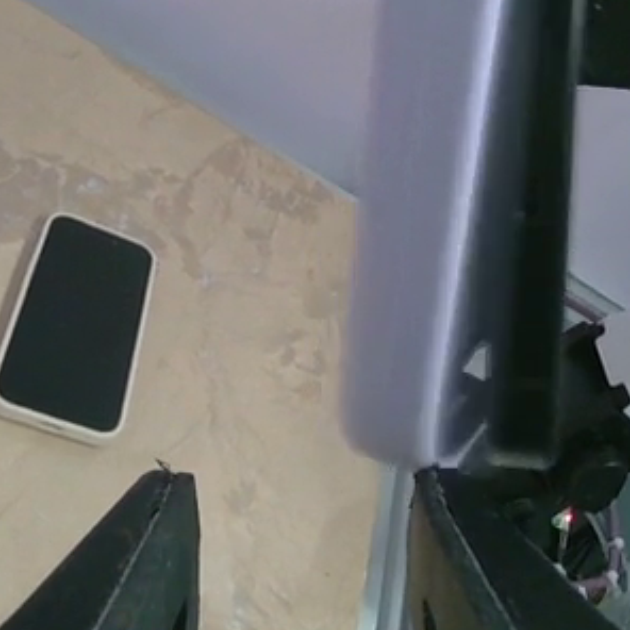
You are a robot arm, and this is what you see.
(1) The white-cased phone less wide than 5.4 inches?
1. No 2. Yes
Solution: 2. Yes
(2) I'd like the distance from the camera to the white-cased phone.
1. 19 inches 2. 9 inches
Solution: 1. 19 inches
